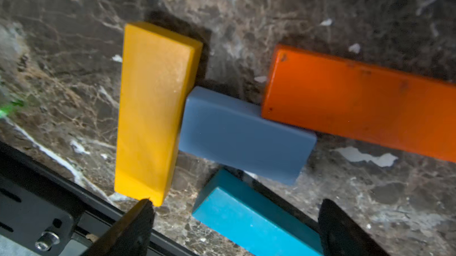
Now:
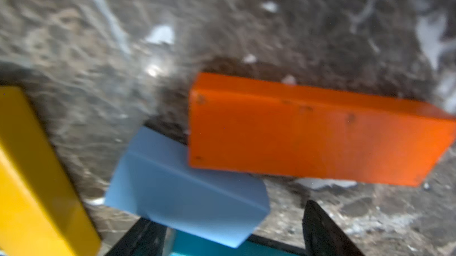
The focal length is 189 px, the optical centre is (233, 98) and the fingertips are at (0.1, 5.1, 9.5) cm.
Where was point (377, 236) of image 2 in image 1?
[401, 233]
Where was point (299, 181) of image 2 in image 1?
[339, 150]
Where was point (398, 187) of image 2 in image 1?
[432, 177]
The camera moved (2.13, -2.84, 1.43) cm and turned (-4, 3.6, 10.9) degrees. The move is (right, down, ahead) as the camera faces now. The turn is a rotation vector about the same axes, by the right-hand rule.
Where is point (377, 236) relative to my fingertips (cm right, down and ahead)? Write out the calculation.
Match in image 1: (401, 233)
Lens distortion: small
Without the rotation = (401, 233) rotated by (4, -3.6, -10.9) degrees = (394, 178)
Shift in y = 178 - 236 = -58 px
Pixels from centre = 178 - 98 = 80 px
Depth = (focal length × move down - pixels from centre × move ahead) / shift = (189 × (-2.84) - 80 × 1.43) / (-58) = (-536.76 - 114.4) / (-58) = -651.16 / (-58) = 11.2 cm
Right of the camera ≈ 8.6 cm
Down from the camera ≈ 7.7 cm
Offset = (right, down, depth) - fingertips = (8.6, 7.7, 11.2) - (0.1, 5.1, 9.5) = (8.5, 2.6, 1.7) cm
Between the fingers? no
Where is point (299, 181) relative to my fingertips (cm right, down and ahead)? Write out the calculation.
Match in image 1: (339, 150)
Lens distortion: small
Without the rotation = (339, 150) rotated by (4, -3.6, -10.9) degrees = (329, 116)
Shift in y = 116 - 181 = -65 px
Pixels from centre = 116 - 98 = 18 px
Depth = (focal length × move down - pixels from centre × move ahead) / shift = (189 × (-2.84) - 18 × 1.43) / (-65) = (-536.76 - 25.74) / (-65) = -562.5 / (-65) = 8.7 cm
Right of the camera ≈ 3.0 cm
Down from the camera ≈ 3.5 cm
Offset = (right, down, depth) - fingertips = (3.0, 3.5, 8.7) - (0.1, 5.1, 9.5) = (2.9, -1.6, -0.8) cm
Between the fingers? maybe
